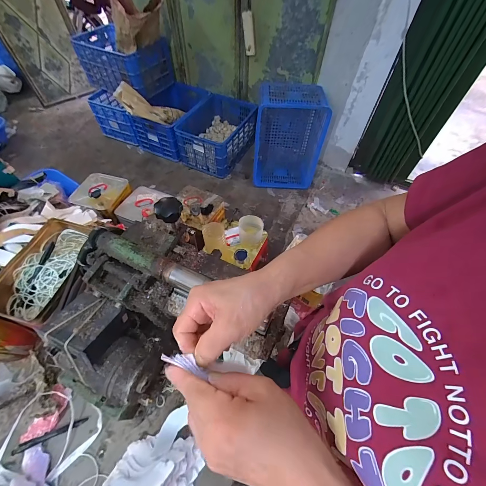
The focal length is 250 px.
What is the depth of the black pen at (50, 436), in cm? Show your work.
Edge pixels: (11, 453), (88, 417)
Real size across the line of sight ≈ 16.3 cm
Size in pixels = sqrt((88 - 11)^2 + (453 - 417)^2) = 85 px
Depth = focal length * real size / size in pixels = 250 * 16.3 / 85 = 47.9 cm
